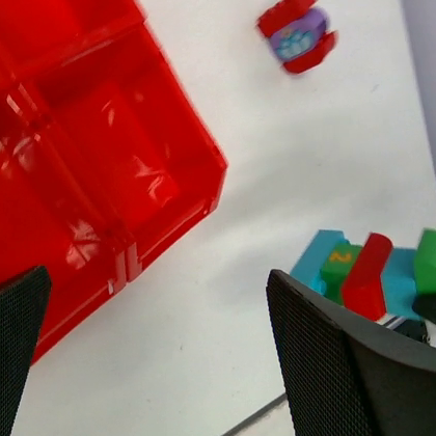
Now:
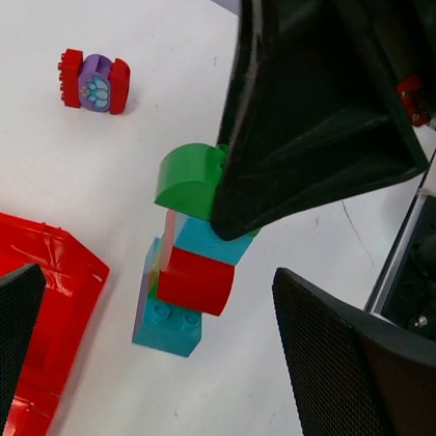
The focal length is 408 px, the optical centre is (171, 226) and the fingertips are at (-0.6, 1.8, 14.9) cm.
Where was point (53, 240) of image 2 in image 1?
[211, 160]
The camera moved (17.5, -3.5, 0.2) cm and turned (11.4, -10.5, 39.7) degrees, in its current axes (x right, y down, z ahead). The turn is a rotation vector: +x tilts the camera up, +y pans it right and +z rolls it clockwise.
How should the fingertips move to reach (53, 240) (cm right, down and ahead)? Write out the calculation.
Same point in image 1: (211, 160)
Lens distortion: small
With the camera's turn undone = (211, 160) rotated by (-11.4, 10.5, -39.7) degrees = (256, 199)
Shift in x = 256 − 53 = 203 px
Pixels from centre = 256 − 171 = 85 px
Depth = (focal length × move right − pixels from centre × move ahead) ÷ shift = (408 × 17.5 − 85 × 0.2) ÷ 203 = (7140 − 17) ÷ 203 = 7123 ÷ 203 = 35.1 cm
Right of the camera = (x − centre x) × depth ÷ focal length = (53 − 171) × 35.1 ÷ 408 = -10.2 cm
Down from the camera = (y − centre y) × depth ÷ focal length = (240 − 226) × 35.1 ÷ 408 = 1.2 cm
Offset = (right, down, depth) − fingertips = (-10.2, 1.2, 35.1) − (-0.6, 1.8, 14.9) = (-9.6, -0.6, 20.2) cm
Is that point where the fingertips would close? no
